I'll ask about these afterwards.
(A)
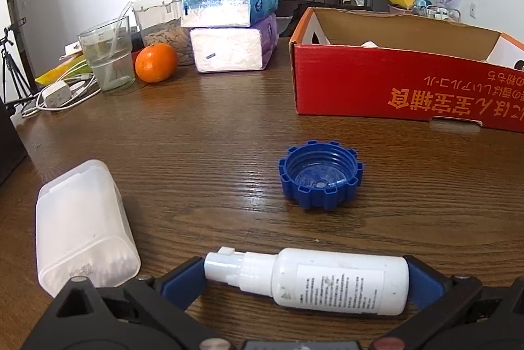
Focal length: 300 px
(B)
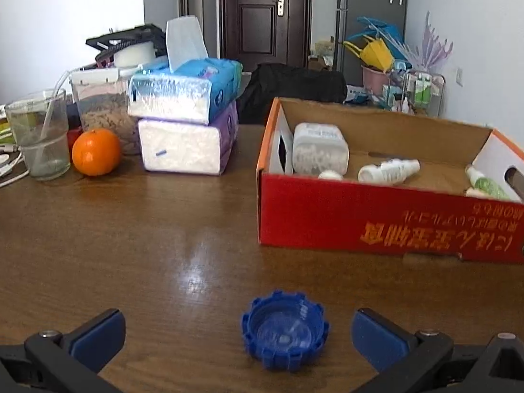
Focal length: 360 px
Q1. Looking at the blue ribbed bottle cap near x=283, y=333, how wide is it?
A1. 5.4 cm

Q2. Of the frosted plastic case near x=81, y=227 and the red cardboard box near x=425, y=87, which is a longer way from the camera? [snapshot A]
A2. the red cardboard box

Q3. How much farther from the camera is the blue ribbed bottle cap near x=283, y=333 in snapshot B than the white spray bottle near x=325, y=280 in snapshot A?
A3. 10.4 cm

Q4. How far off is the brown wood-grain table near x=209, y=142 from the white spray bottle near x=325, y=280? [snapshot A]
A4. 18.2 cm

